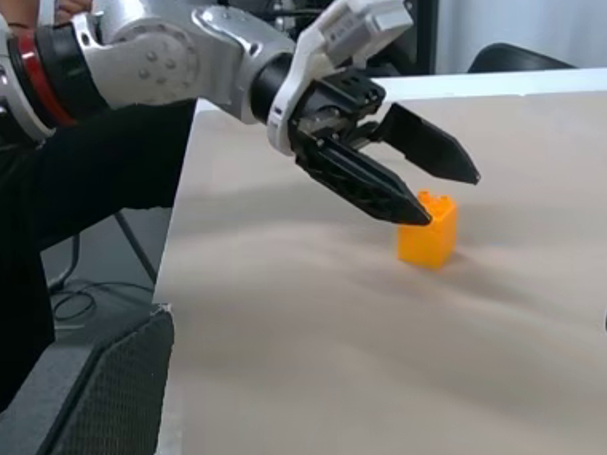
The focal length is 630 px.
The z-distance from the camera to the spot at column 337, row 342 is 0.343 metres.
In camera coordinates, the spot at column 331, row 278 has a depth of 0.400 metres.
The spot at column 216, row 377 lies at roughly 0.322 metres from the camera.
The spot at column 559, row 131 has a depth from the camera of 0.636 metres.
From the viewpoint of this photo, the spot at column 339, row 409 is 0.296 metres away.
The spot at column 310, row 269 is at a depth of 0.411 metres.
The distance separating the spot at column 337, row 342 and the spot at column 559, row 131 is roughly 0.413 metres.
